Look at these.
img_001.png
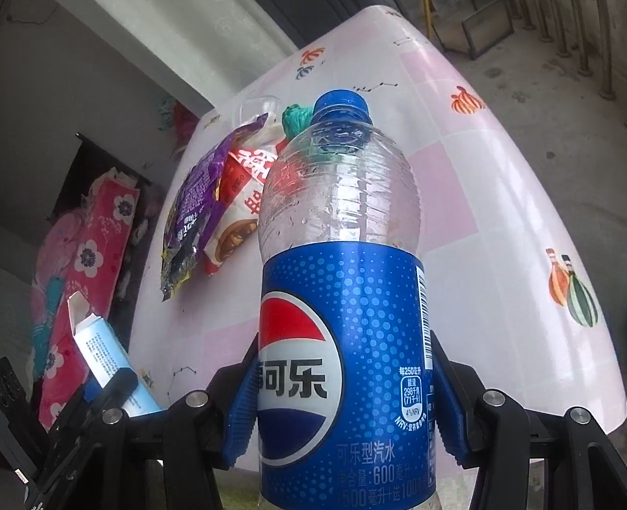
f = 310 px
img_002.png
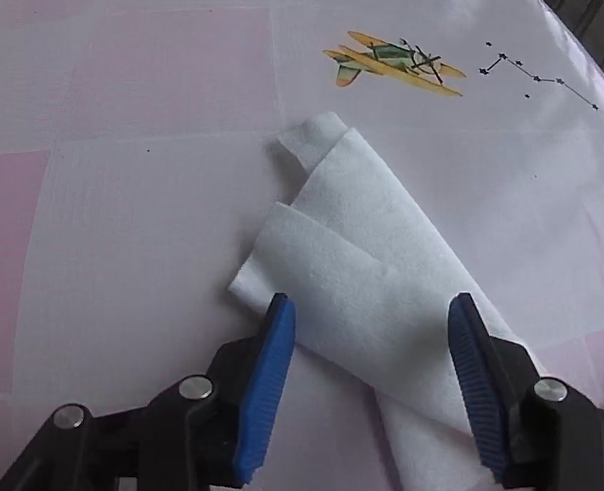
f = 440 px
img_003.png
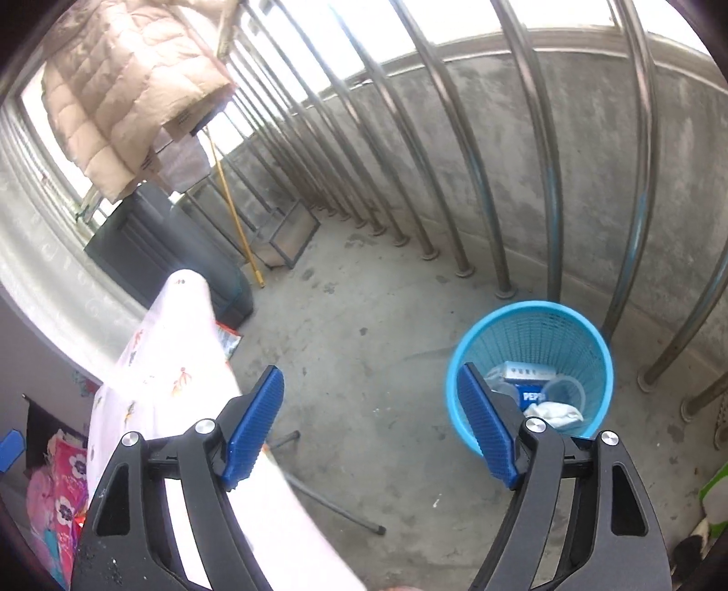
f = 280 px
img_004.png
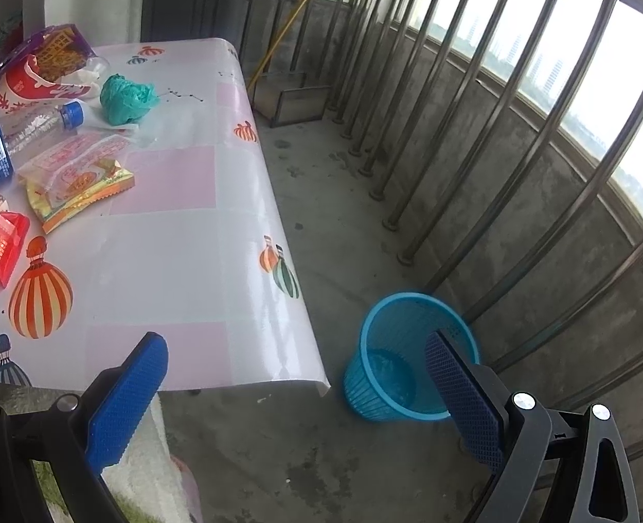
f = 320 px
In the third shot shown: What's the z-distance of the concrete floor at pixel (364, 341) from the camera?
783 millimeters or so.

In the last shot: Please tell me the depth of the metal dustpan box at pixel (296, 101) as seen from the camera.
I'd say 1259 millimeters.

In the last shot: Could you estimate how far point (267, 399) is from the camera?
It's 600 millimeters away.

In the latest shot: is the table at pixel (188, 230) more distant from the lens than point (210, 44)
no

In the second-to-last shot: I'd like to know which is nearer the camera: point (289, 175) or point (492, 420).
Going with point (492, 420).

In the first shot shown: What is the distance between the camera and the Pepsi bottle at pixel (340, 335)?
That's 84 millimeters.

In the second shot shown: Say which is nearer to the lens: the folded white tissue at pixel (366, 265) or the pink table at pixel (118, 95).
It looks like the folded white tissue is nearer.

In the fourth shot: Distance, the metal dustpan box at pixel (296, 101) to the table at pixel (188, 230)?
I'd say 1231 millimeters.

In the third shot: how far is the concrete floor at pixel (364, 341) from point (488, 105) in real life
Straight line: 662 millimeters.

